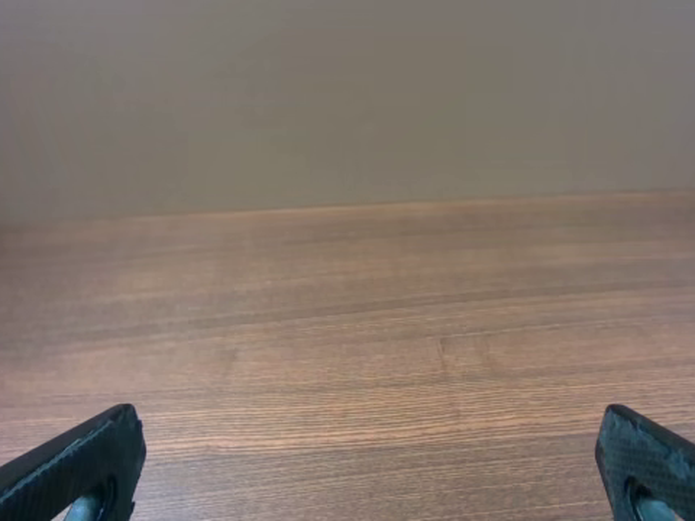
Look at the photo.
Q: Give the depth of the point at (168,226) relative to the camera. Use a full sentence.
A: The distance from the camera to the point at (168,226) is 0.591m.
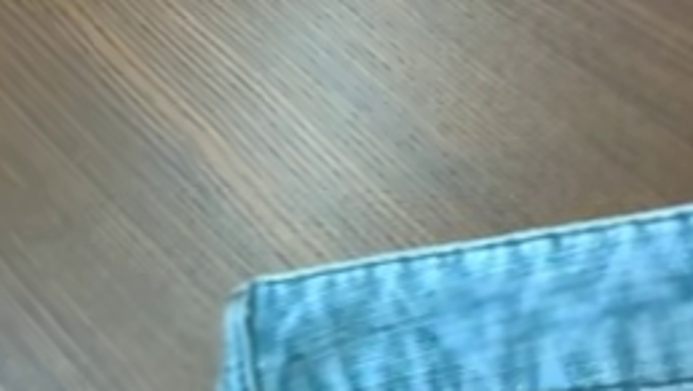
Q: Give the depth of the point at (517,269) relative to the camera. Use a full sentence.
A: The distance from the camera to the point at (517,269) is 0.205m.
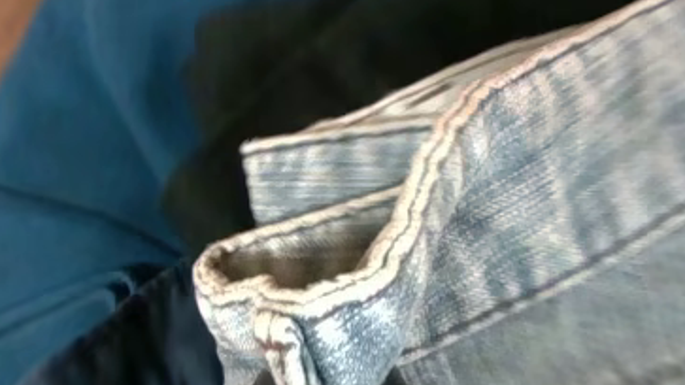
Q: Give the depth of the point at (6,146) relative to the camera. Use a full sentence.
A: The distance from the camera to the point at (6,146) is 0.172m.
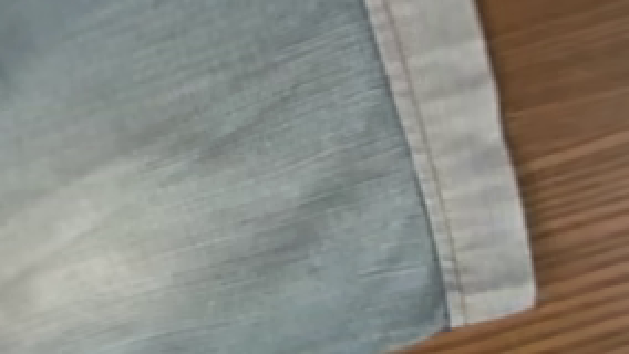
Q: Give the depth of the point at (251,133) relative to the camera. Use a full sentence.
A: The distance from the camera to the point at (251,133) is 0.267m.
